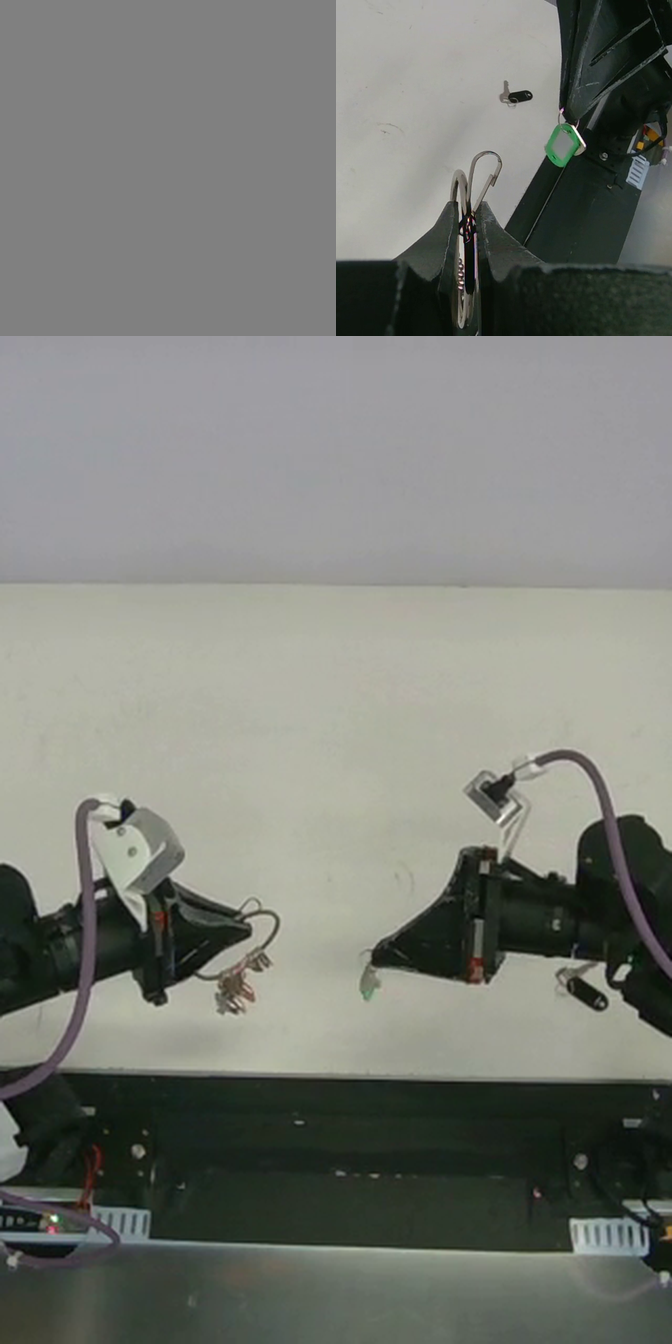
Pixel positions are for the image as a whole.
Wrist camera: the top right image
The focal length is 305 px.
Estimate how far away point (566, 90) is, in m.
0.205
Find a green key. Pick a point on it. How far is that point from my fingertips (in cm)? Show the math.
Where the fingertips would meet: pixel (470, 208), depth ≈ 14.9 cm
Green key: pixel (564, 145), depth ≈ 22.0 cm
Forward = object depth − fingertip depth = 22.0 − 14.9 = 7.1 cm
Right of the fingertips ≈ 6.7 cm
Down from the fingertips ≈ -3.7 cm
Total distance = √(forward² + right² + down²) = √(7.1² + 6.7² + (-3.7)²) = 10.4 cm
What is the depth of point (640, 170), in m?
0.525
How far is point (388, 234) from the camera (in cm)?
40.6
